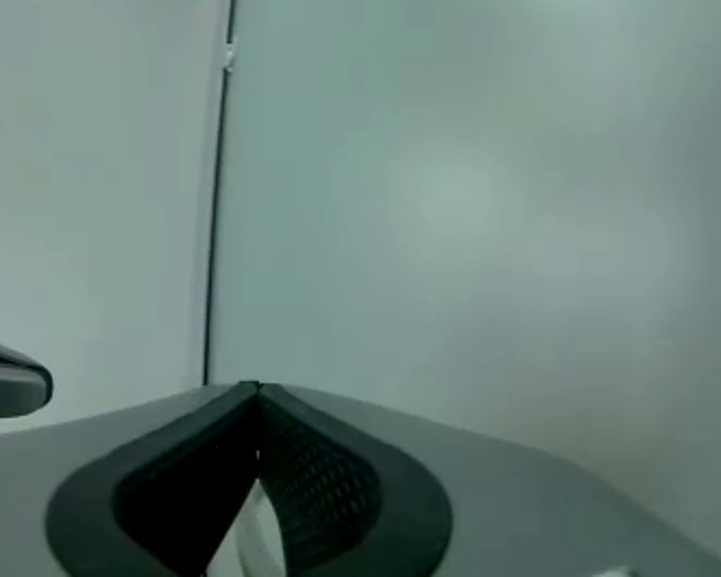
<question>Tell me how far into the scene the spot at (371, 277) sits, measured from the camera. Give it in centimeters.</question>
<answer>55.1</answer>
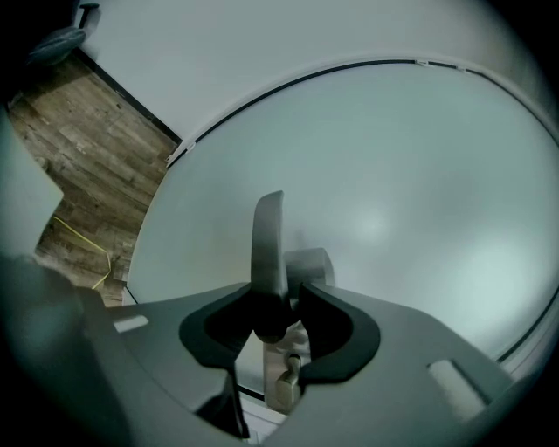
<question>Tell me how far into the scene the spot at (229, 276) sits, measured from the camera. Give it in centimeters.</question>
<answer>19.6</answer>
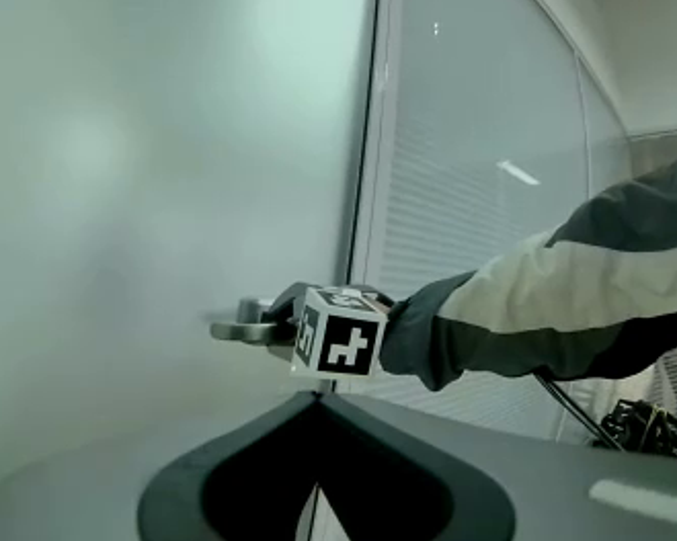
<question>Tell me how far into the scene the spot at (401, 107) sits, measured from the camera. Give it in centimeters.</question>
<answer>54.7</answer>
